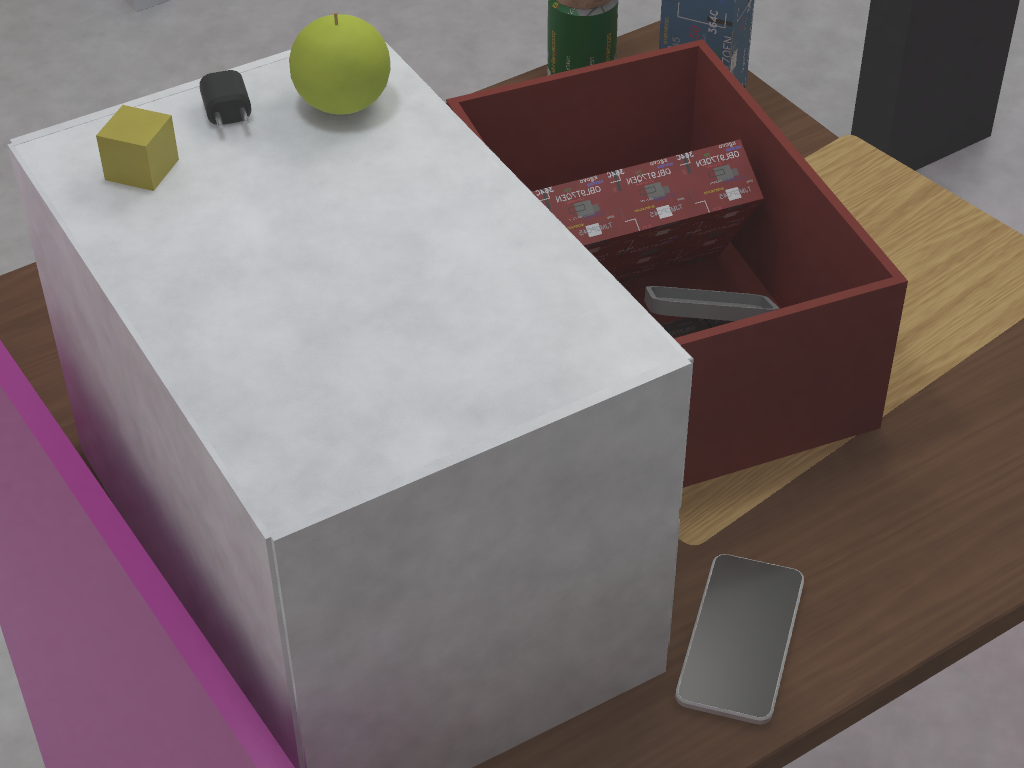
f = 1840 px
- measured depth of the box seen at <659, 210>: 1.62 m
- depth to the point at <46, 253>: 1.39 m
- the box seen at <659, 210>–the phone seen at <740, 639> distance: 0.40 m
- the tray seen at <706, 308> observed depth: 1.53 m
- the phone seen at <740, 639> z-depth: 1.43 m
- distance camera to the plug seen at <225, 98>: 1.37 m
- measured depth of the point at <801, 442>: 1.58 m
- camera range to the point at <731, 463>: 1.56 m
